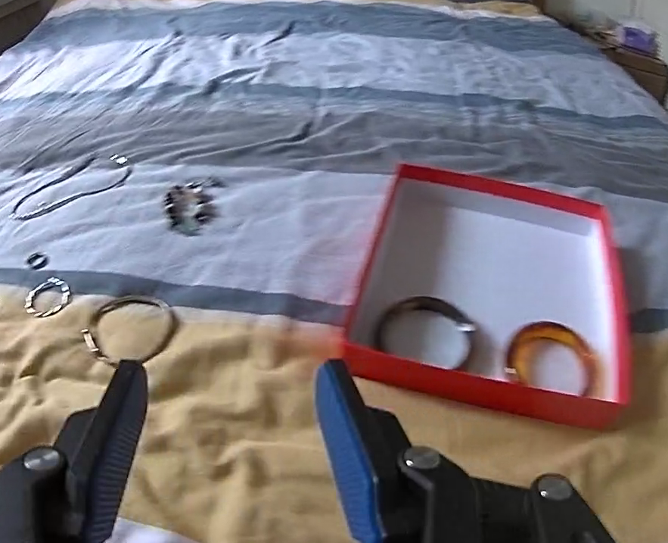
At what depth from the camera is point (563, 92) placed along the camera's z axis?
2.369 feet

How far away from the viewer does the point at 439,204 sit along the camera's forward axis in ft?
1.435

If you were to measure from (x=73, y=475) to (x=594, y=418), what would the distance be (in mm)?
309

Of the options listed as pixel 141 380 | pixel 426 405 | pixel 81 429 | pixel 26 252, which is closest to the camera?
pixel 81 429

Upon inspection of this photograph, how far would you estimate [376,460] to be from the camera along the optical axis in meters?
0.081

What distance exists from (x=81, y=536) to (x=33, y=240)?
43.2 cm

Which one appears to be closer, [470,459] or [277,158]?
[470,459]

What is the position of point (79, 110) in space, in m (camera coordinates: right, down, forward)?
(-0.394, -0.256, 0.622)

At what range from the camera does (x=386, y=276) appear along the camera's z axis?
0.379m

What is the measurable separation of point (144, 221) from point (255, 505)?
0.294 m

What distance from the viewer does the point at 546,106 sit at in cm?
66.5

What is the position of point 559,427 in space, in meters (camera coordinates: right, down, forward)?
(0.159, 0.105, 0.280)

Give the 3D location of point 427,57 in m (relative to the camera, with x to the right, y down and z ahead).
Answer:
(0.190, -0.391, 0.799)

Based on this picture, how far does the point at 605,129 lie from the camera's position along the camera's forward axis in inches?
24.47

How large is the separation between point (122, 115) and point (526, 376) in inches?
23.99

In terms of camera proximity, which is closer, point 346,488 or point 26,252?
point 346,488

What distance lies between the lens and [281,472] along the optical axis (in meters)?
0.253

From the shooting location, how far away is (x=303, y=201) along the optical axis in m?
0.450

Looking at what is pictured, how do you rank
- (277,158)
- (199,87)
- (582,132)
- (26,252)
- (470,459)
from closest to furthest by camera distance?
(470,459) < (26,252) < (277,158) < (582,132) < (199,87)

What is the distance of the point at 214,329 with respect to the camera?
0.331m

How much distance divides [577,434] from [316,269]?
9.55 inches

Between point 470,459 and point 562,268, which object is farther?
point 562,268

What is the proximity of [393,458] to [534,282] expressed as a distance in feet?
1.102
